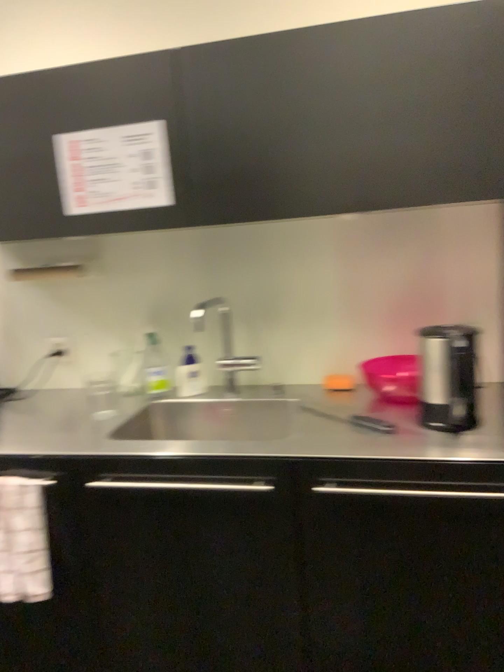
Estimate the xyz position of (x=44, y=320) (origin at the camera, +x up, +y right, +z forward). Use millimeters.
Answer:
(30, -752, 2053)

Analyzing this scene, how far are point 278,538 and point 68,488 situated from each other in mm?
543

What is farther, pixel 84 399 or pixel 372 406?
pixel 84 399

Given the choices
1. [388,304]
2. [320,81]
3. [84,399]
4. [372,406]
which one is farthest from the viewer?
[84,399]

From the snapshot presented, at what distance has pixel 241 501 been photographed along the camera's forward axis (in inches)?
52.9

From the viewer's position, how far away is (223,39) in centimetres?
163

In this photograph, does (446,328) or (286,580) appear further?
(446,328)

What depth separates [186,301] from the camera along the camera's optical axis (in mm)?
1913

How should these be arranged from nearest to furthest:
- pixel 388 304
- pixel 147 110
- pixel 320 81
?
pixel 320 81
pixel 147 110
pixel 388 304

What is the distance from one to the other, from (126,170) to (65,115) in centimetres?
22

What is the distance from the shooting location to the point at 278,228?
1811 millimetres

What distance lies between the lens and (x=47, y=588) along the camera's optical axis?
4.83ft

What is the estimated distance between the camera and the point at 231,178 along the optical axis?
1.46 m

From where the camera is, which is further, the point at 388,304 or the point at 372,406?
the point at 388,304

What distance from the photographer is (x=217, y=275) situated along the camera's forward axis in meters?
1.88

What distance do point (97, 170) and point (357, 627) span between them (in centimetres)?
134

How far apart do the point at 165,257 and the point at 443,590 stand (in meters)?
1.28

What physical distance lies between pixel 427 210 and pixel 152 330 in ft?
3.22

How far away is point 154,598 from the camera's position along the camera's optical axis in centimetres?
144

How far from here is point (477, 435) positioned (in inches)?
51.5

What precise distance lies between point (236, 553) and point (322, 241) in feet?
3.15

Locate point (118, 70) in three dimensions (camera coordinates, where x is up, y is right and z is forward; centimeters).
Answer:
(67, -34, 146)

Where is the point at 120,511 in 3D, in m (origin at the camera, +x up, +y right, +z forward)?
(-0.46, -0.32, 1.40)
